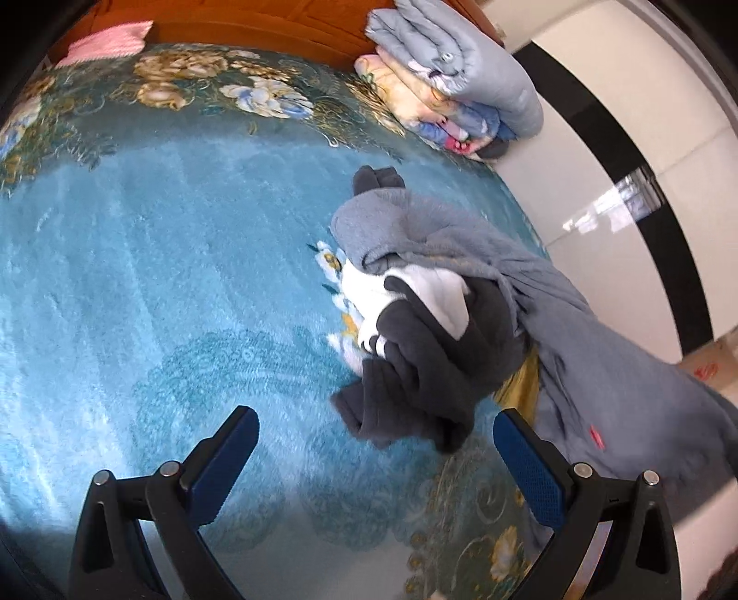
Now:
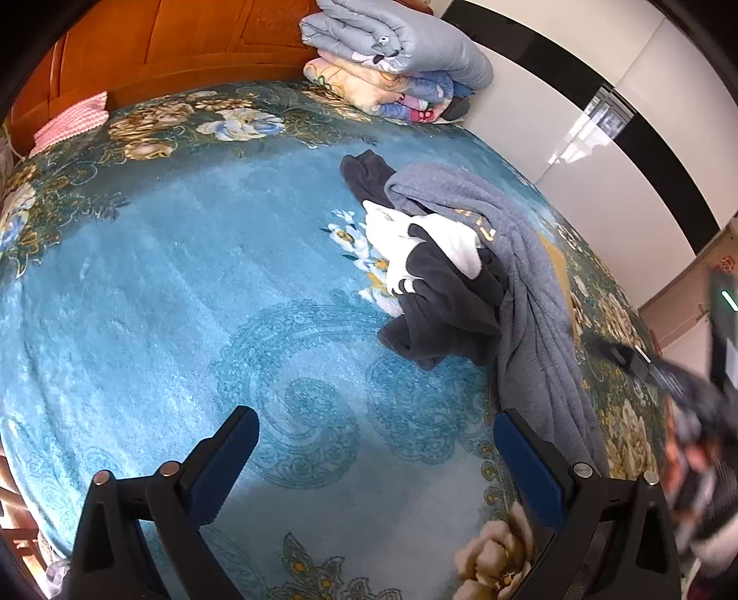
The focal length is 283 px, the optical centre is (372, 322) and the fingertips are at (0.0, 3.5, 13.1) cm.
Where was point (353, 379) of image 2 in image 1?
[291, 444]
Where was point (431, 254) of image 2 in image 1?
[411, 314]
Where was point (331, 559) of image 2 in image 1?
out of view
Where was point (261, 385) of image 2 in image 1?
[184, 427]
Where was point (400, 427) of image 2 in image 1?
[331, 506]
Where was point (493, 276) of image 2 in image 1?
[482, 352]
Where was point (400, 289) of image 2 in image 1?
[370, 346]
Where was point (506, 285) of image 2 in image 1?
[493, 367]
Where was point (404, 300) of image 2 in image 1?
[367, 366]
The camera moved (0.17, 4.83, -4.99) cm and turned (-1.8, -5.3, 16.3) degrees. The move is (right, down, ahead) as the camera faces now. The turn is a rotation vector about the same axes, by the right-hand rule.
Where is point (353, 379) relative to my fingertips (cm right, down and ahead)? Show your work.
Match in image 1: (291, 444)
Lens distortion: too large to triangulate
Depth: about 25.9 cm
Right of the camera = (x - centre x) * depth / focal length = (353 - 372) * 25.9 / 283 = -1.7 cm
Down from the camera = (y - centre y) * depth / focal length = (379 - 322) * 25.9 / 283 = 5.2 cm
Offset = (right, down, depth) - fingertips = (-1.7, 5.2, 25.9) - (0.0, 3.5, 13.1) = (-1.7, 1.7, 12.8) cm
Between the fingers? no
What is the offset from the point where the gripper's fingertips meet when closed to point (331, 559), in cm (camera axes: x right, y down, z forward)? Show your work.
Match in image 1: out of view, so can't triangulate
Depth: about 16.0 cm
Right of the camera: about -3.1 cm
Down from the camera: about 18.3 cm
Offset = (right, down, depth) - fingertips = (-3.1, 18.3, 16.0) - (0.0, 3.5, 13.1) = (-3.1, 14.8, 2.9) cm
Between the fingers? no
